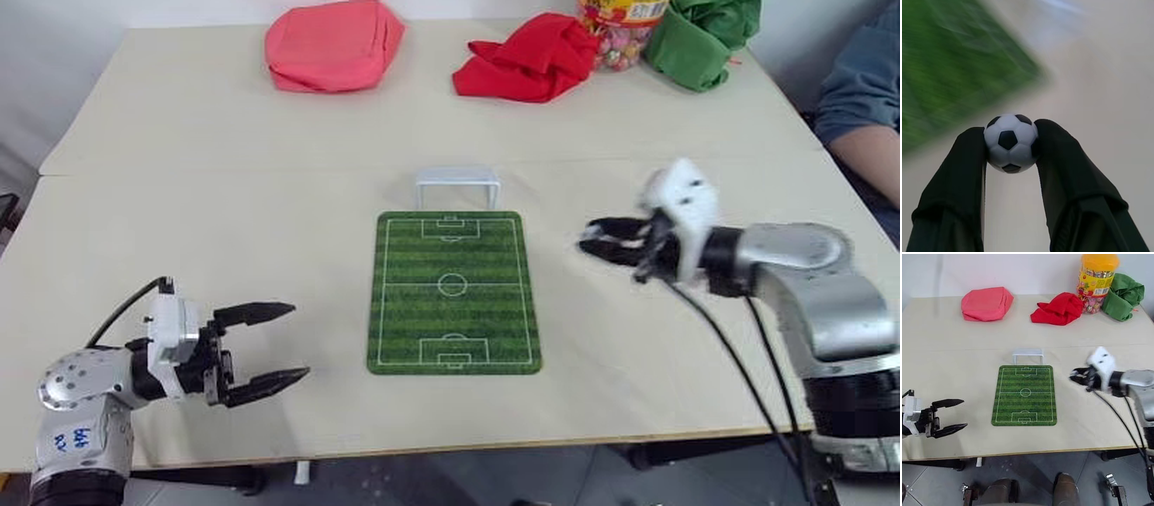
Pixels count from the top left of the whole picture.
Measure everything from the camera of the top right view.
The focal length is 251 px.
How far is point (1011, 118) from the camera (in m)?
0.089
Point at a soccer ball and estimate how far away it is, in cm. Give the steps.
Location: (1011, 141)
Edge pixels: (1008, 114), (1015, 172)
Span in pixels = sqrt((1015 - 1008)^2 + (172 - 114)^2) = 58 px
Physical span: about 2.1 cm
Distance from the camera = focal length * physical span / span in pixels = 251 * 2.1 / 58 = 9.1 cm
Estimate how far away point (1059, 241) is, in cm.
6.8
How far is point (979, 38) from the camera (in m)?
0.234
